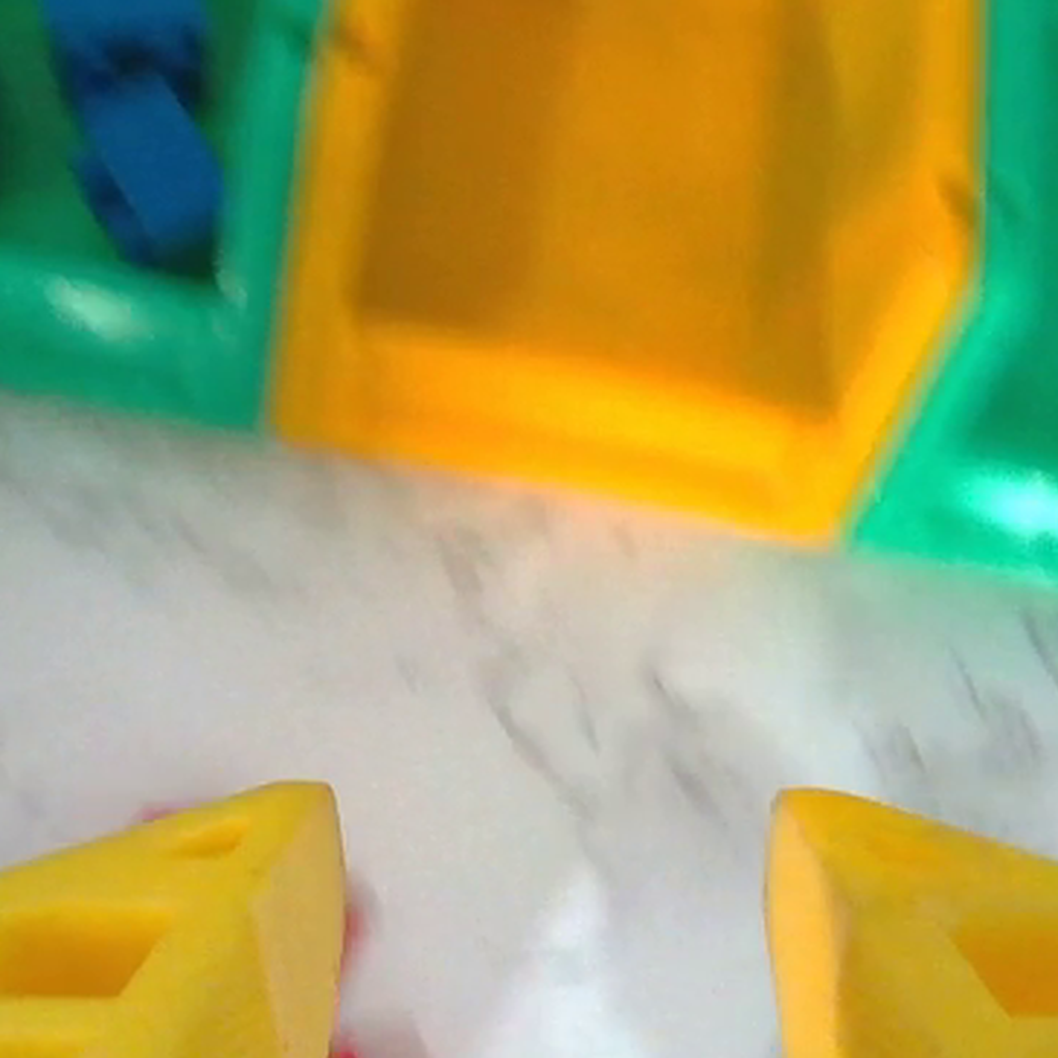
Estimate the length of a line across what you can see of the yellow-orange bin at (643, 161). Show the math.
Real size: about 12.3 cm
Edges: (313, 101), (980, 178)
Size in pixels = sqrt((980 - 313)^2 + (178 - 101)^2) = 671 px
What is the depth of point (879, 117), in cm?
24.1
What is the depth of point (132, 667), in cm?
23.6
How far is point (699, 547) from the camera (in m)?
0.270
